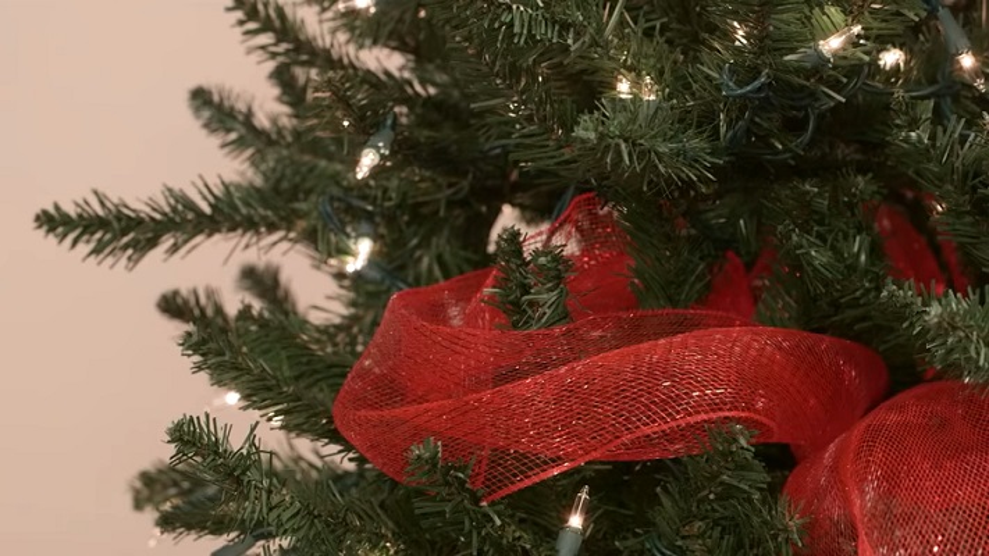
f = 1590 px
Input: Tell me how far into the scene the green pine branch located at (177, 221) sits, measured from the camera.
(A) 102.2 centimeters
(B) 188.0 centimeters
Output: A
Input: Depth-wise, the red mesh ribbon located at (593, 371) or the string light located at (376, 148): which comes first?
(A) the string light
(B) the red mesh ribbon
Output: B
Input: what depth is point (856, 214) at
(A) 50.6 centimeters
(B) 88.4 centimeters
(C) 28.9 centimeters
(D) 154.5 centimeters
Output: B
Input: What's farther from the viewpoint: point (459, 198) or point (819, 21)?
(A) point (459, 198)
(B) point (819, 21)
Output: A
